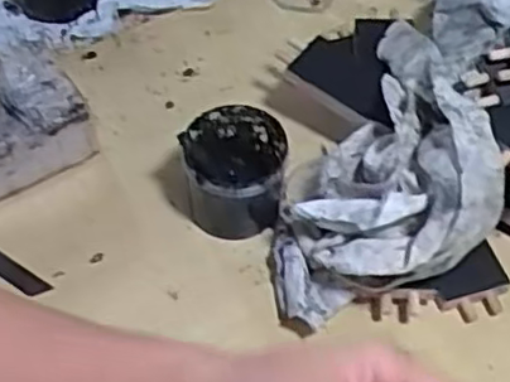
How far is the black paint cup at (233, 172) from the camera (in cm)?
63.6
